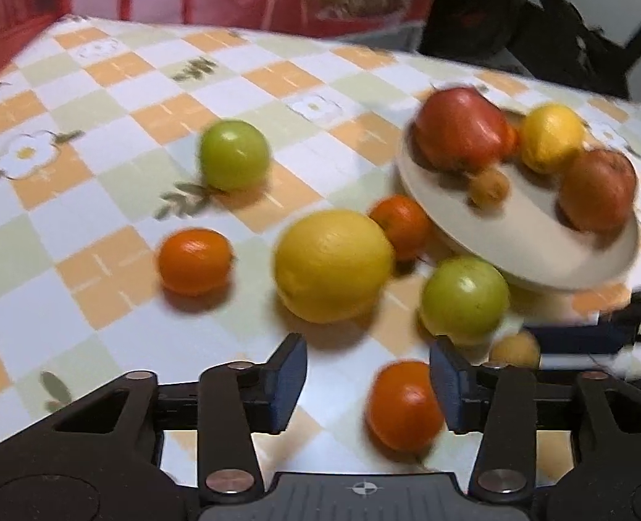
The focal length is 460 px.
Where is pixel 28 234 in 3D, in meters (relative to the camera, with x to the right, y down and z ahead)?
(-0.185, -0.014, 0.249)

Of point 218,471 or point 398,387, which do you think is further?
point 398,387

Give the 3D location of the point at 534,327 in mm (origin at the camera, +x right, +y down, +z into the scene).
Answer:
(105, 35, 210)

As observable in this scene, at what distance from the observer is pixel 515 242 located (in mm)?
291

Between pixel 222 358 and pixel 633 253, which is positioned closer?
pixel 222 358

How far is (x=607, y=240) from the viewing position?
0.979 feet

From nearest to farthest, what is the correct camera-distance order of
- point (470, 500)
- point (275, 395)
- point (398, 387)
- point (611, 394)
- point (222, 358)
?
point (470, 500) → point (611, 394) → point (275, 395) → point (398, 387) → point (222, 358)

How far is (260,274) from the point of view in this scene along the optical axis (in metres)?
0.26

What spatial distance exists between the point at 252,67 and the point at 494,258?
0.908ft

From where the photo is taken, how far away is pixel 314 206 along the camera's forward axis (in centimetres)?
29.5

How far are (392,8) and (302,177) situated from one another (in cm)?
104.5

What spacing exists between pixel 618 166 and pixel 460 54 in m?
1.23

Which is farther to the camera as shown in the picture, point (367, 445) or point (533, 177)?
point (533, 177)

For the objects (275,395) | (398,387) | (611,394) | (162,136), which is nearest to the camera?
(611,394)

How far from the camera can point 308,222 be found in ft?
0.71

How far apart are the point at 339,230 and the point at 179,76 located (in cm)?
26.1

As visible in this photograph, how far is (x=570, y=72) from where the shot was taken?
1.09 metres

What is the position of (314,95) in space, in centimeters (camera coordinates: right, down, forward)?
(-0.7, -14.1, 38.0)

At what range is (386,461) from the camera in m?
0.20

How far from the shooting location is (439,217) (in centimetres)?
29.5

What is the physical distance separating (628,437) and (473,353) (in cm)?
17.9

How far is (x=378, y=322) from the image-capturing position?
0.25 meters

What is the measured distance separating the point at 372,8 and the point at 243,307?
1.09 metres
